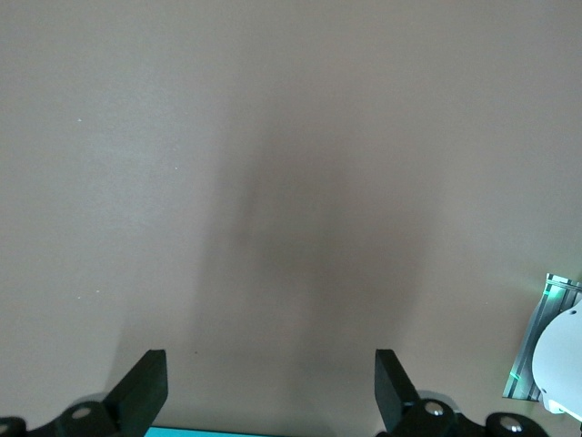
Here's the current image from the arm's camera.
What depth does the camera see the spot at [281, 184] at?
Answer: Roughly 38.7 cm.
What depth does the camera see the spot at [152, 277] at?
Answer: Roughly 36.8 cm.
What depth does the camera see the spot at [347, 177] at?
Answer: Roughly 40.5 cm.
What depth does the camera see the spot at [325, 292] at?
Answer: Roughly 42.0 cm.
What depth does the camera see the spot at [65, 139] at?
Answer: Roughly 32.9 cm.
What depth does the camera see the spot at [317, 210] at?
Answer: Roughly 40.2 cm.
